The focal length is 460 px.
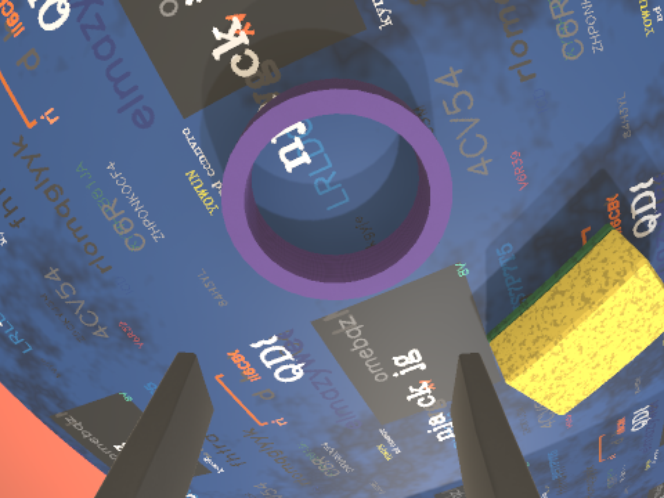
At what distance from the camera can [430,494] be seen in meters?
0.35

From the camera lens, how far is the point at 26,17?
6.15 inches

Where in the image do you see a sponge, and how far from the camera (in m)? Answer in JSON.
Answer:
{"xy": [583, 323], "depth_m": 0.203}

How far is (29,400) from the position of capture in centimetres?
28.0

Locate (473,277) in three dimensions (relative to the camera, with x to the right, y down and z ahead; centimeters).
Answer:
(7.5, 1.5, 23.4)

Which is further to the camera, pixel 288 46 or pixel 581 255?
pixel 581 255

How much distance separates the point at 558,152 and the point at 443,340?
124 millimetres

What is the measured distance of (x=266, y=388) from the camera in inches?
10.69

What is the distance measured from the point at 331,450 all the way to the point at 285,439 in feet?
0.12

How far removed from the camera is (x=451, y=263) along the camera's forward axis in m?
0.23

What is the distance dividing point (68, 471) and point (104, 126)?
1.94 meters

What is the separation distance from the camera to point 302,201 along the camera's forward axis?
0.685ft

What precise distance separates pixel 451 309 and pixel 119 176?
0.18 m

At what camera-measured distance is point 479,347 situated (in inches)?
10.28

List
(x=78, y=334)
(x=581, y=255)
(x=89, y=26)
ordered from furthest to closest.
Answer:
(x=78, y=334)
(x=581, y=255)
(x=89, y=26)

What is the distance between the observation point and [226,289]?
23.3 cm

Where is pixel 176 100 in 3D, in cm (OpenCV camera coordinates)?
(-6.7, -6.3, 18.2)

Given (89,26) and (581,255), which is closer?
(89,26)
